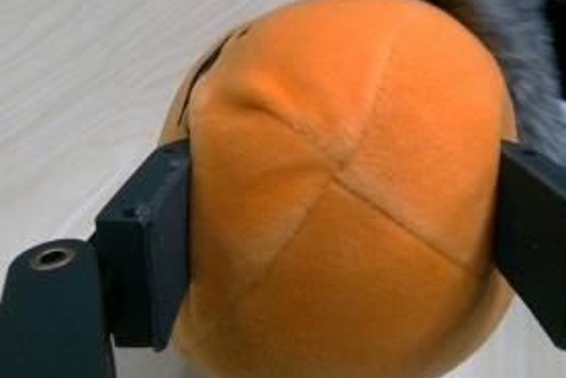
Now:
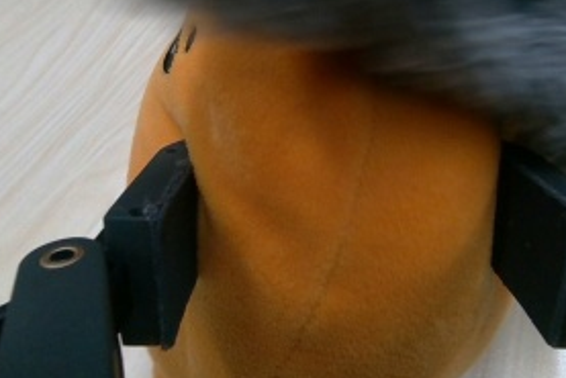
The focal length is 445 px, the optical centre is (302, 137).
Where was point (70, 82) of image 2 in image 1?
[70, 53]
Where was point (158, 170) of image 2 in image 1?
on the gripper
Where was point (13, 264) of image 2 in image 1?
[9, 209]
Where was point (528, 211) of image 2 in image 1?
on the gripper
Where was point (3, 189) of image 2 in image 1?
out of view
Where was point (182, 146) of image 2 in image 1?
on the gripper
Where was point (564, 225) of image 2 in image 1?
on the gripper
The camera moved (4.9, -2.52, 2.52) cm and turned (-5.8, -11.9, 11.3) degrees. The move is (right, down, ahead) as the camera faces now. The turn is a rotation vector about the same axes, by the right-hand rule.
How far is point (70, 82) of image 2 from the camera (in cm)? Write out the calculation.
In image 1: (70, 53)
Lens distortion: small
Corrected for the turn = (70, 53) rotated by (5.8, 11.9, -11.3) degrees = (159, 50)
Disparity in x = 159 − 70 = 89 px
Pixels from centre = 159 − 302 = -143 px
Depth = (focal length × move right − pixels from centre × move ahead) ÷ disparity = (445 × 4.9 − (-143) × 2.52) ÷ 89 = (2180.5 − (-360.36)) ÷ 89 = 2540.86 ÷ 89 = 28.5 cm
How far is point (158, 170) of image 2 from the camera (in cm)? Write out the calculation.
In image 1: it moves with the camera, so can't triangulate
Depth ≈ 8.1 cm
